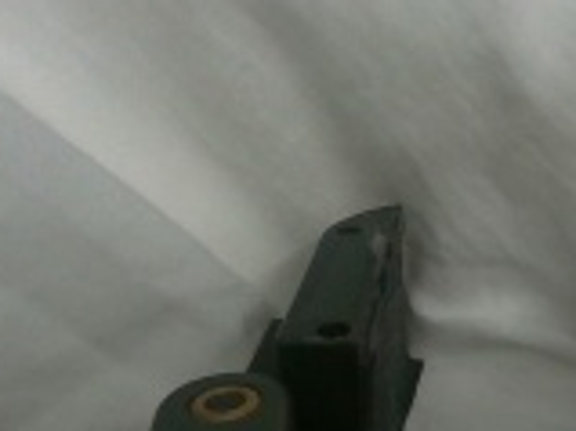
From this vantage point, how far off is the white cloth at 519,114?
A) 0.080 m B) 0.055 m C) 0.118 m
-> C
Distance, point 483,389 to the white cloth at 519,114?
A) 0.042 m B) 0.025 m
-> A
Tell me how far into the scene point 175,306 sits, measured from the camera.
A) 0.035 m B) 0.105 m C) 0.061 m
-> B
Depth reading at point 45,389?
A) 0.012 m B) 0.102 m C) 0.050 m D) 0.024 m
-> B
Please verify whether the lens is less than 0.066 m from point 291,215.
A) No B) Yes
-> A
Depth of point 201,110 from the viewer?
A) 0.269 m B) 0.401 m C) 0.181 m D) 0.121 m
-> D
